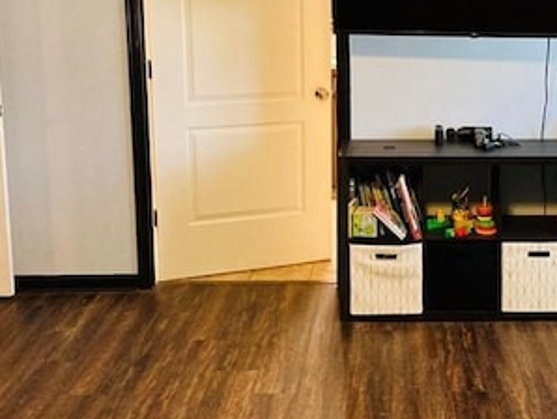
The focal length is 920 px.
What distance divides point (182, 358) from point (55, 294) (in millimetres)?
1004

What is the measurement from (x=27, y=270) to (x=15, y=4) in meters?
1.23

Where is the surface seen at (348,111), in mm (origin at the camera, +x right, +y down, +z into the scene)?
(321, -450, 4195)

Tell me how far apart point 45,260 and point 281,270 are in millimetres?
1127

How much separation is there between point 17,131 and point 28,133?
0.17 ft

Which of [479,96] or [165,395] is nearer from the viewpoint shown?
[165,395]

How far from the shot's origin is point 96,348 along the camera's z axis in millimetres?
3879

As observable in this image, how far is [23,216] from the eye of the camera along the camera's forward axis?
4.46m

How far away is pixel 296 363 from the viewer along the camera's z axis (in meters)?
3.65

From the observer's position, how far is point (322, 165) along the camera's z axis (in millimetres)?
4729

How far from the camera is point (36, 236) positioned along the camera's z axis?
448 cm

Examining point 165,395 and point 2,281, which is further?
point 2,281

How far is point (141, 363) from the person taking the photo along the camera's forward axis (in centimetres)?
372

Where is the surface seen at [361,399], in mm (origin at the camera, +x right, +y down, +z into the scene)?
(300, 674, 3319)

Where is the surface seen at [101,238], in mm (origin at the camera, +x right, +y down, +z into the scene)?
(-814, 130, 4464)

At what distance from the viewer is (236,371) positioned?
3615 millimetres

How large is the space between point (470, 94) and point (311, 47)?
34.2 inches

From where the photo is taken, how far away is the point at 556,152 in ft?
12.5

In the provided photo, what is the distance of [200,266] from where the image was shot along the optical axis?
4669mm

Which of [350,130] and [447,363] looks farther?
[350,130]

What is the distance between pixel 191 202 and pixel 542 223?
5.58 feet
